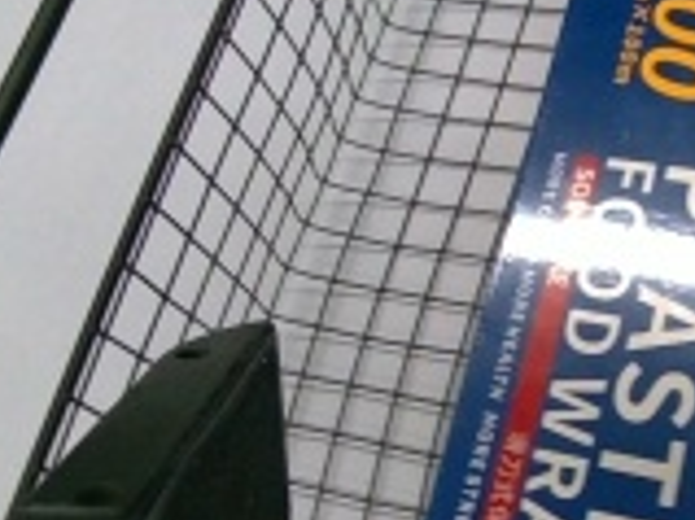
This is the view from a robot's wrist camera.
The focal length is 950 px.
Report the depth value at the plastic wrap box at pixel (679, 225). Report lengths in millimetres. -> 167 millimetres
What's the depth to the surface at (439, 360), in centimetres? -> 23.7 centimetres
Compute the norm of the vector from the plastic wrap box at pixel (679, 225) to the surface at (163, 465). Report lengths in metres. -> 0.123 metres
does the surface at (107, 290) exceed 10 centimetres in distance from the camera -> Yes
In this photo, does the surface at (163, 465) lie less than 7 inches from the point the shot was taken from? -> Yes
